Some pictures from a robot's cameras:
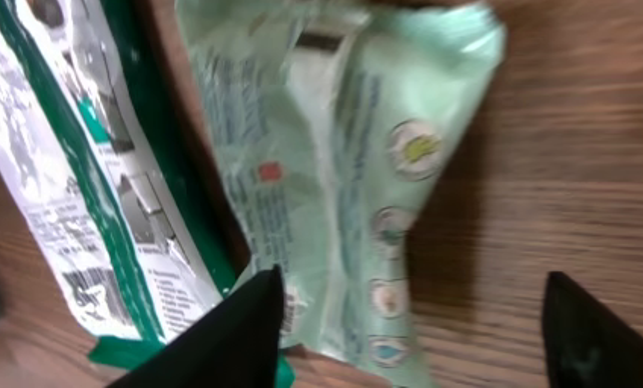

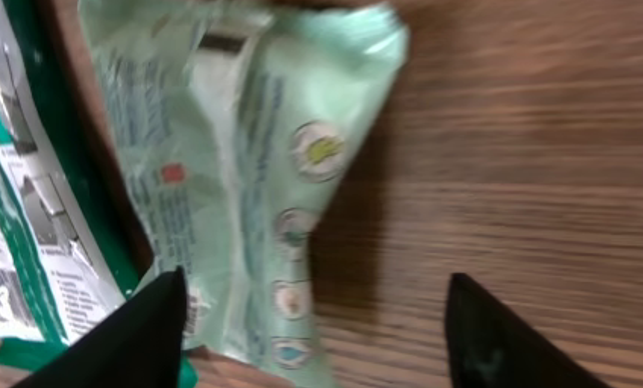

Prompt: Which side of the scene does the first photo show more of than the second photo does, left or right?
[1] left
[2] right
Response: 1

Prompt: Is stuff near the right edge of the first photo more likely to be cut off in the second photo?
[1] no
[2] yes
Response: 1

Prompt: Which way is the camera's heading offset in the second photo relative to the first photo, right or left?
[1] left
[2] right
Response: 2

